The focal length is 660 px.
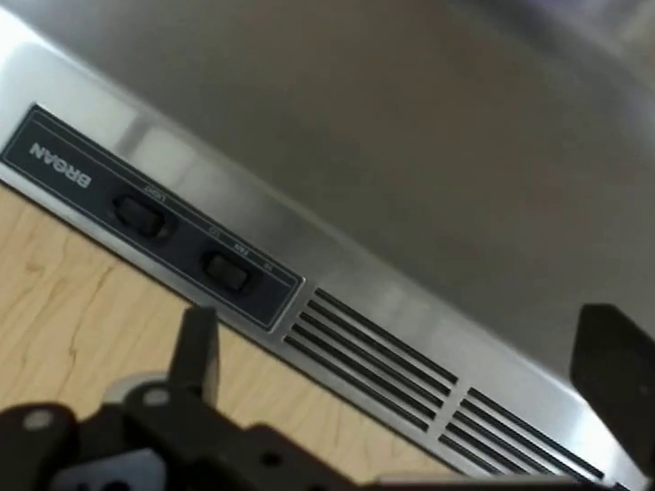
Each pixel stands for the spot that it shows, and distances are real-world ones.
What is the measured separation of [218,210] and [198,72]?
60 millimetres

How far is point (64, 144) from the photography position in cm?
28.7

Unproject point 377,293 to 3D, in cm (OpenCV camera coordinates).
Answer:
(2.3, 2.3, 31.0)

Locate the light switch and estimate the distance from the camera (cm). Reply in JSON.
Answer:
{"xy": [139, 216], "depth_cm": 29.1}

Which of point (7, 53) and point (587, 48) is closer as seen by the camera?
point (587, 48)

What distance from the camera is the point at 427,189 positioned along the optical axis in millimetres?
284

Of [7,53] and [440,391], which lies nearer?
[7,53]

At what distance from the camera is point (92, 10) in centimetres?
27.7

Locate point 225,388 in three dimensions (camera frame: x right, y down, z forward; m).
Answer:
(-0.047, 0.065, 0.300)

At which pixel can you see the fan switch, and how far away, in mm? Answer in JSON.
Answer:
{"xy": [226, 273], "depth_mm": 295}

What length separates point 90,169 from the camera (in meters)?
0.29

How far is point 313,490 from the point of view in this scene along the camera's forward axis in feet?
0.28

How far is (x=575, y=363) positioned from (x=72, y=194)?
21.7cm

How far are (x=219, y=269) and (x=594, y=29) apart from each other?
0.17 m

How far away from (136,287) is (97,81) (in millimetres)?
93

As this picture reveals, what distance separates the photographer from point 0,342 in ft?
0.93

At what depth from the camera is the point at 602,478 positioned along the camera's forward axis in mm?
330

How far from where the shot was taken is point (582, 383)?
0.16 m

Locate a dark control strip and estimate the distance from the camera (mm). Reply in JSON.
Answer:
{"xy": [186, 238], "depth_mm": 296}
